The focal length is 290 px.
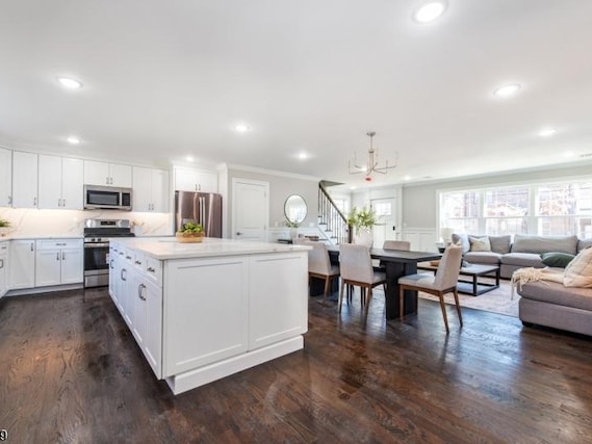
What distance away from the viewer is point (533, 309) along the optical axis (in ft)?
10.3

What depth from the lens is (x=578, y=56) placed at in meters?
2.24

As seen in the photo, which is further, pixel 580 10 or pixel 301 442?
pixel 580 10

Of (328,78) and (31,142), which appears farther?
(31,142)

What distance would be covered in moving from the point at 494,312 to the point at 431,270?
2.78m

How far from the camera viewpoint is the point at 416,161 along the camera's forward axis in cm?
576

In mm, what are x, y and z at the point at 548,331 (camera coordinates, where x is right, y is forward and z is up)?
(2608, 3083, -1130)

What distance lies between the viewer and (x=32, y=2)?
1.60 metres

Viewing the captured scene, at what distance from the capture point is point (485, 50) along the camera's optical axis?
214 centimetres

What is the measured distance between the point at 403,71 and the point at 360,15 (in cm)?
81

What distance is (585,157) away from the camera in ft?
18.3

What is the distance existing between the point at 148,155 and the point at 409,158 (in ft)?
15.8

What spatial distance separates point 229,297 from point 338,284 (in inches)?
116

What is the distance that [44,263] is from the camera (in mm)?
4258

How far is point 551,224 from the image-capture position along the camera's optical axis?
21.3ft

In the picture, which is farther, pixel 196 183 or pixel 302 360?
pixel 196 183

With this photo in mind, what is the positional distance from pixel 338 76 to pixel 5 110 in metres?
3.64

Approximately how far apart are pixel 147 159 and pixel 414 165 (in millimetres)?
5379

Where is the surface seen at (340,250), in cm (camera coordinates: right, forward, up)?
(54, 354, -34)

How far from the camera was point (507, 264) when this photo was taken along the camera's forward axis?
6067 millimetres

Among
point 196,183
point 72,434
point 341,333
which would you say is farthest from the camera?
point 196,183

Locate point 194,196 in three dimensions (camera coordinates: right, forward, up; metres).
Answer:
(-1.98, 5.46, 0.50)

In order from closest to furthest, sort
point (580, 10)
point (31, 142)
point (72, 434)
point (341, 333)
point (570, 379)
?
1. point (72, 434)
2. point (580, 10)
3. point (570, 379)
4. point (341, 333)
5. point (31, 142)
